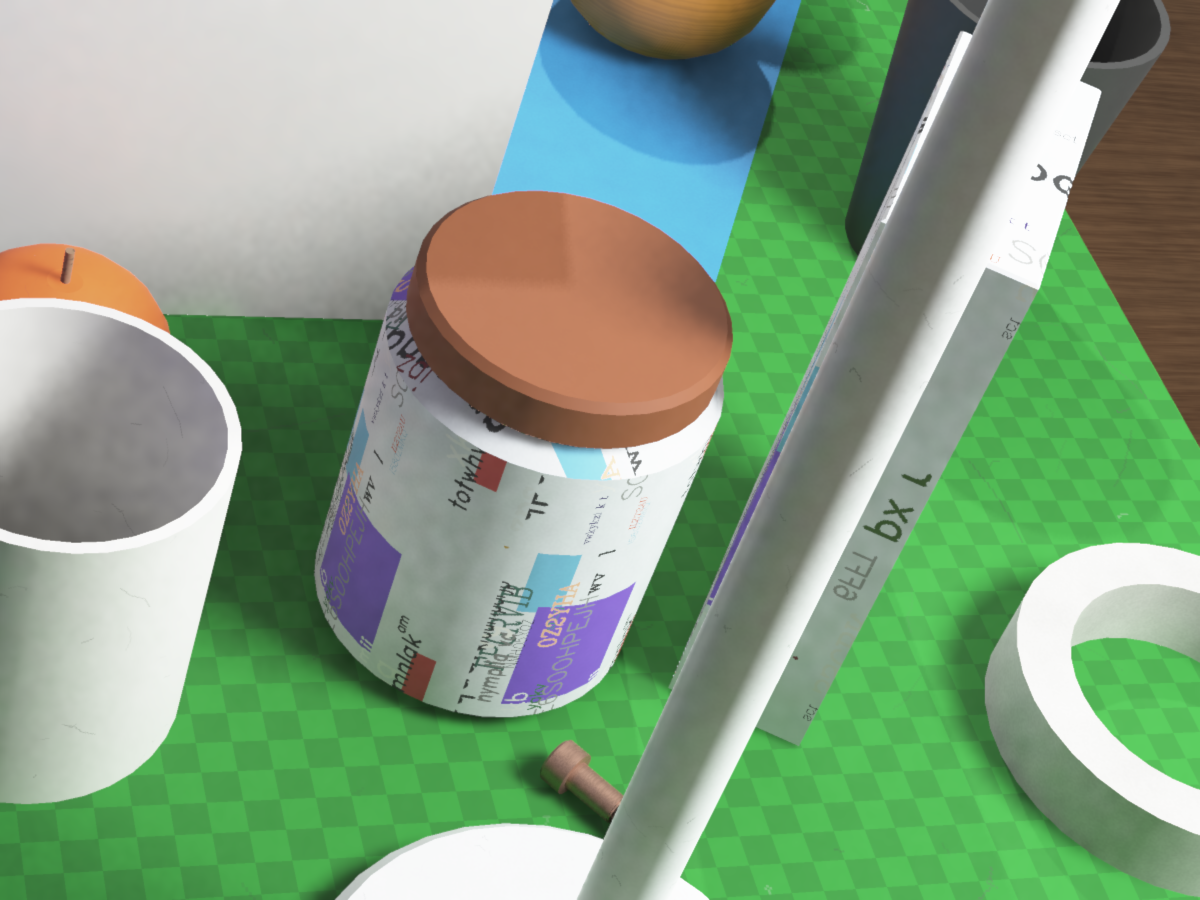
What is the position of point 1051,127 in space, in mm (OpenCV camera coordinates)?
(69, -49, 380)

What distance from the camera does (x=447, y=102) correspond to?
0.684 m

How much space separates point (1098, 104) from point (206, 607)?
1.033 ft

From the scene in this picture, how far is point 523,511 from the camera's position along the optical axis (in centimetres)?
58.2

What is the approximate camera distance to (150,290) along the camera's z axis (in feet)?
2.318

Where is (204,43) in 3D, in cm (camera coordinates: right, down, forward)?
(-10.3, -10.6, 64.9)

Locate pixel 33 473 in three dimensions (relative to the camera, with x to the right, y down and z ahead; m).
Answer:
(-0.140, 0.006, 0.614)

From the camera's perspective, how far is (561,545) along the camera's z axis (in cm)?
59.1

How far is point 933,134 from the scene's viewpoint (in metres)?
0.387

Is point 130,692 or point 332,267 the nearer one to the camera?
point 130,692

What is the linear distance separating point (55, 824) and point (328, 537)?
0.104 m

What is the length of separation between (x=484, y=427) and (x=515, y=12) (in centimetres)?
14.6

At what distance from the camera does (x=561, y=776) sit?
0.623 meters

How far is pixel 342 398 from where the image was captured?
0.711m

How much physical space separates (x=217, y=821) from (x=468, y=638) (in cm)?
7.5

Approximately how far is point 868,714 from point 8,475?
238 millimetres

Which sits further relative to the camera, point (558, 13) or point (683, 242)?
point (558, 13)

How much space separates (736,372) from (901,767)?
152mm

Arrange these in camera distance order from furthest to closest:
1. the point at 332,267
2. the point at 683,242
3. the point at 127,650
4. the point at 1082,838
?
the point at 683,242
the point at 332,267
the point at 1082,838
the point at 127,650

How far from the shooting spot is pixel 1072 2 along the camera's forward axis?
361 mm

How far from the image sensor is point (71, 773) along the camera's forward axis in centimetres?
58.1

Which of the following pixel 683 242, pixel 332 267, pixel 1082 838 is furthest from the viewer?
pixel 683 242
